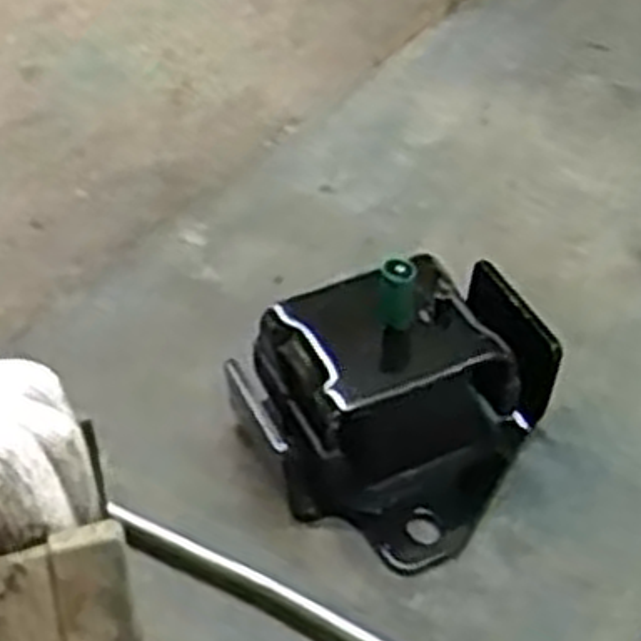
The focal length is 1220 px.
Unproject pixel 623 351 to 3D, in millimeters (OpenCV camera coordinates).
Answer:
(121, 12, 484)

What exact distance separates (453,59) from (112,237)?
205 millimetres

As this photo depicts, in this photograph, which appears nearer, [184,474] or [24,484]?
[24,484]

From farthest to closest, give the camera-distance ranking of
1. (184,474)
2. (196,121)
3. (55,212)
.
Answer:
(196,121) > (55,212) > (184,474)

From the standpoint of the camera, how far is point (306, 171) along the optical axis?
0.56 m

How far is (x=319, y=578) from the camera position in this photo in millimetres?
408

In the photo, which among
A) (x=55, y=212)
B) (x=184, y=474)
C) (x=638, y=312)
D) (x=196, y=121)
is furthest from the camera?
(x=196, y=121)

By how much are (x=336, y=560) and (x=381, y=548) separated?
0.02m

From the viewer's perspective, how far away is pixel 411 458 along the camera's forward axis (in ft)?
1.40

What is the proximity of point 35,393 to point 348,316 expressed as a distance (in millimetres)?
127

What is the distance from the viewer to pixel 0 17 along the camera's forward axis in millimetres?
696

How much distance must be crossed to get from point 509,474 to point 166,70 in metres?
0.33

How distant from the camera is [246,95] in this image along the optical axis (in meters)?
0.64

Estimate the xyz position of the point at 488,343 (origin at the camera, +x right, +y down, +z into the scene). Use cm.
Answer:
(5.7, 0.8, 41.4)

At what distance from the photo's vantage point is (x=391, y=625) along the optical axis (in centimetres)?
39.4

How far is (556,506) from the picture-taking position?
431mm

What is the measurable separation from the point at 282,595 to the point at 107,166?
269 millimetres

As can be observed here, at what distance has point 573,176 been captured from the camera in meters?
0.56

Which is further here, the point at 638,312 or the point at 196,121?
the point at 196,121

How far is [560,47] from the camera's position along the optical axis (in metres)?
0.64

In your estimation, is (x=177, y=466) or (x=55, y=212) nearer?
(x=177, y=466)

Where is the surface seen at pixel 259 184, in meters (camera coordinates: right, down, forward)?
(-0.028, -0.063, 0.561)

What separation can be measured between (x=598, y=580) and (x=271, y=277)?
18.2cm
